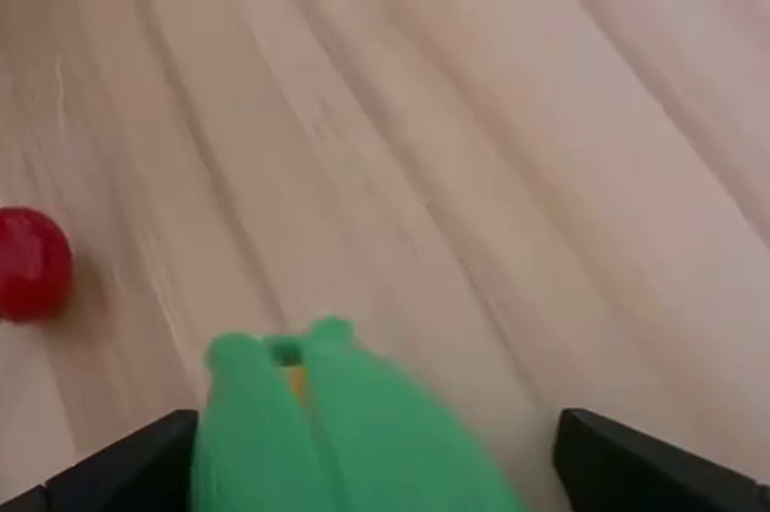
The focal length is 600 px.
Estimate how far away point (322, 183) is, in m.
0.14
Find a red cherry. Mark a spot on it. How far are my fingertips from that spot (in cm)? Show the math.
Where the fingertips would meet: at (394, 433), depth: about 10.9 cm
Red cherry: at (6, 255), depth: about 12.1 cm
Ahead = object depth - fingertip depth = 12.1 - 10.9 = 1.2 cm
Right of the fingertips: about -7.8 cm
Down from the fingertips: about -3.4 cm
Total distance = sqrt(ahead^2 + right^2 + down^2) = sqrt(1.2^2 + (-7.8)^2 + (-3.4)^2) = 8.6 cm
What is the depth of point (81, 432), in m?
0.13
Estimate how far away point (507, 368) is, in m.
0.12
